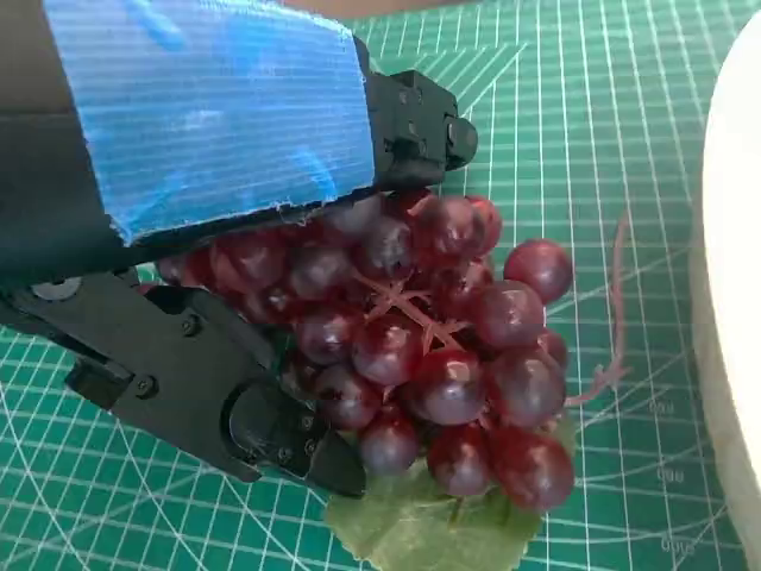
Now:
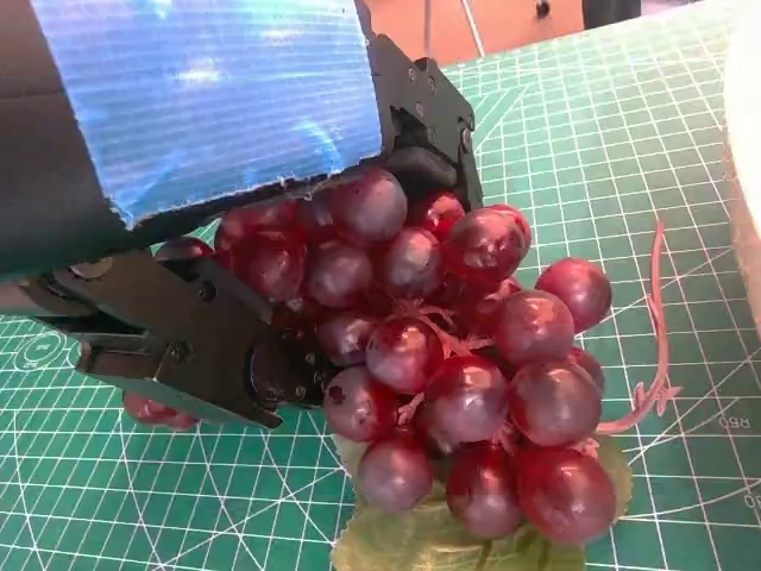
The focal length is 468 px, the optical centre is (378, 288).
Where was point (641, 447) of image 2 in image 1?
[582, 422]
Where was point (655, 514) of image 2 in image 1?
[585, 480]
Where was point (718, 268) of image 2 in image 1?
[674, 265]
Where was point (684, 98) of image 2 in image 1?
[674, 82]
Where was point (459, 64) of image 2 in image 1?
[458, 7]
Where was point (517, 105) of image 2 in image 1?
[513, 65]
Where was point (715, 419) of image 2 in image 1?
[647, 403]
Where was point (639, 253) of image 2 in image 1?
[607, 242]
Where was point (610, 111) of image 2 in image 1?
[602, 86]
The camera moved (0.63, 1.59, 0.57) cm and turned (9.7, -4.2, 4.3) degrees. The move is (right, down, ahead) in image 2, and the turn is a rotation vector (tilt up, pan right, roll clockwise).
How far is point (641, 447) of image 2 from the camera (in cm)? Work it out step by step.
In image 1: (582, 422)
Lens distortion: small
Corrected for the turn = (582, 422) rotated by (-9.7, 4.2, -4.3) degrees = (653, 501)
Shift in y = 501 - 447 = 54 px
Pixels from centre = 501 - 288 = 213 px
Depth = (focal length * move down - pixels from centre * move ahead) / shift = (468 * 1.59 - 213 * 0.57) / 54 = (744.12 - 121.41) / 54 = 622.71 / 54 = 11.5 cm
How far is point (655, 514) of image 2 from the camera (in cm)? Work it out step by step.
In image 1: (585, 480)
Lens distortion: small
Corrected for the turn = (585, 480) rotated by (-9.7, 4.2, -4.3) degrees = (668, 570)
Shift in y = 570 - 514 = 56 px
Pixels from centre = 570 - 288 = 282 px
Depth = (focal length * move down - pixels from centre * move ahead) / shift = (468 * 1.59 - 282 * 0.57) / 56 = (744.12 - 160.74) / 56 = 583.38 / 56 = 10.4 cm
